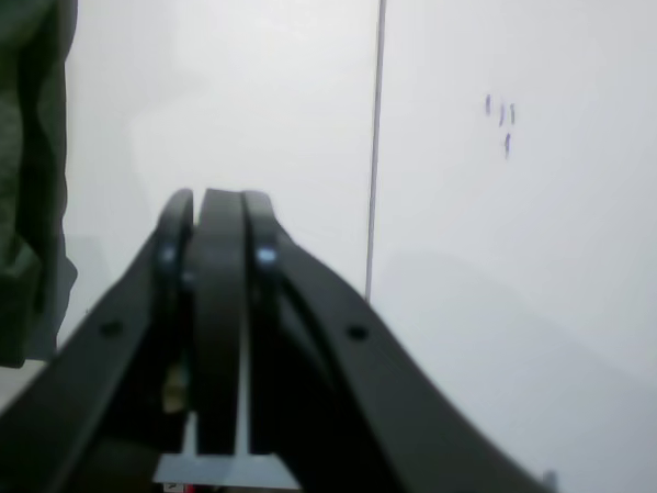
Please report the distance between the lens and point <248, 114>.
[1] 17.3 cm
[2] 28.0 cm
Answer:
1
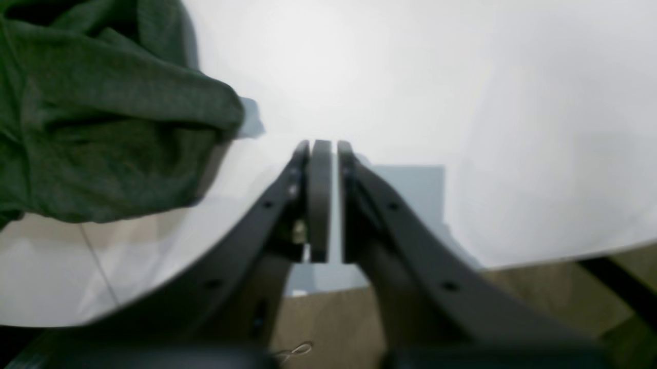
Please report the distance between the lens and point <229, 296>.
[1] 3.4 cm
[2] 5.3 cm
Answer:
2
